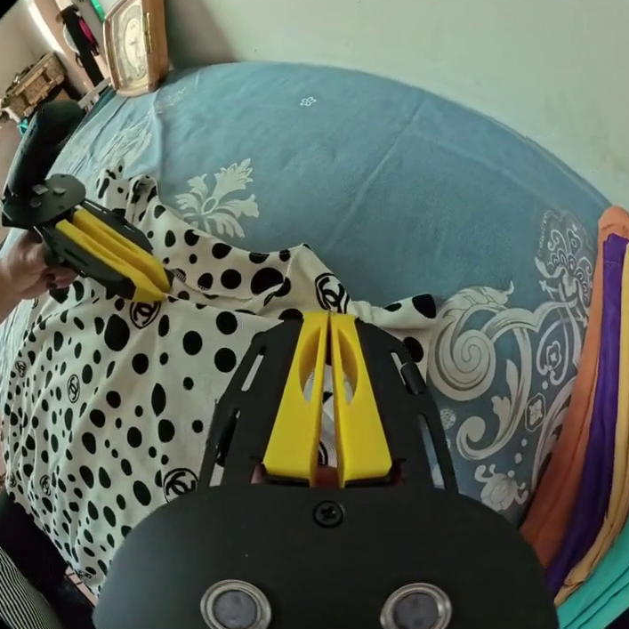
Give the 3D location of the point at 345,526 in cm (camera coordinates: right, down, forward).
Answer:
(0.6, 4.5, 4.1)

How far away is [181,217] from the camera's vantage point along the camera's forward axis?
0.30 meters

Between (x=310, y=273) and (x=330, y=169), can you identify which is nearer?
(x=310, y=273)

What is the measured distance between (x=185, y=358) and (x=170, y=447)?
103mm

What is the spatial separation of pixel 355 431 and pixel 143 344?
29.2cm

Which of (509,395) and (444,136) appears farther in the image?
(444,136)

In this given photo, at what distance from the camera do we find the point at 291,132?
31.4 cm

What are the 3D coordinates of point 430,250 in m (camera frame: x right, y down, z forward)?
(0.120, -0.067, 0.238)

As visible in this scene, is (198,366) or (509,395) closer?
(509,395)

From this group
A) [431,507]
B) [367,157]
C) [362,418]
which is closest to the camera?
[431,507]

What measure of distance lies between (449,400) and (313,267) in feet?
0.58

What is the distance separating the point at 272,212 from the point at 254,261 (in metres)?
0.07

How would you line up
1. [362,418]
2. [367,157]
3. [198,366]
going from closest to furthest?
[362,418], [198,366], [367,157]

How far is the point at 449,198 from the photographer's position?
248 millimetres

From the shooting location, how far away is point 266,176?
297mm

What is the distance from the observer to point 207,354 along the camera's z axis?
0.24 m

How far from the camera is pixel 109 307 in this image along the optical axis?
28.0cm

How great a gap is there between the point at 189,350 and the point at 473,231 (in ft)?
1.11

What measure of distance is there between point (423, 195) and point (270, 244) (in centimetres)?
18.5

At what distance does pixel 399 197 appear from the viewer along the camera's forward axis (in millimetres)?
258

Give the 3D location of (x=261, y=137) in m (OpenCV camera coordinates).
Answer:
(-0.084, -0.269, 0.322)

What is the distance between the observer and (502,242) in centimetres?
22.6

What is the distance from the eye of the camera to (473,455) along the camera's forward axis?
0.588 ft
